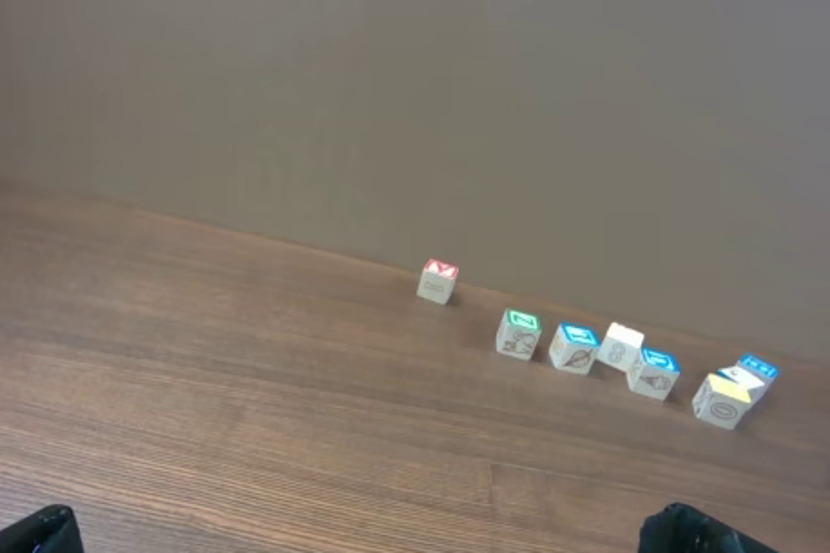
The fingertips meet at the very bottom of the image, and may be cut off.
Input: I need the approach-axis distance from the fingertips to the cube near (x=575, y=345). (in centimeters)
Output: approximately 37.0 centimeters
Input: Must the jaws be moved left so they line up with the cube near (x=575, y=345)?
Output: no
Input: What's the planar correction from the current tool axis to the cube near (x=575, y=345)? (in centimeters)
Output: 17.0 centimeters right / 16.0 centimeters down
